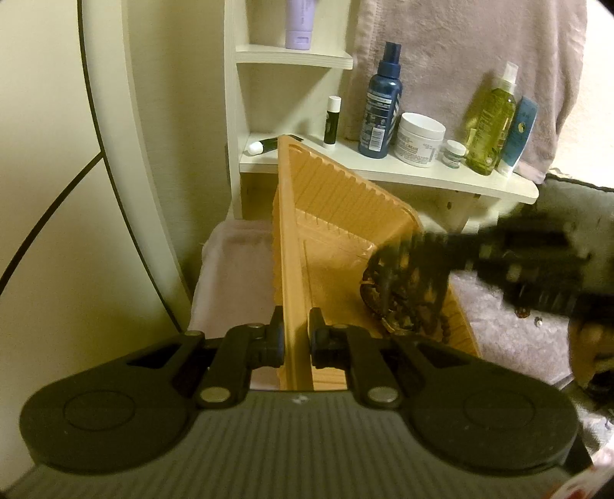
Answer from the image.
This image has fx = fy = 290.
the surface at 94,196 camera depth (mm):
323
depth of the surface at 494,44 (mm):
258
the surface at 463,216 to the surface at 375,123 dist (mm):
206
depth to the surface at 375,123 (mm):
321
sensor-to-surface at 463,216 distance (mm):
395
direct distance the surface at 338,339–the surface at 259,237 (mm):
280
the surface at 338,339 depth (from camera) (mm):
98
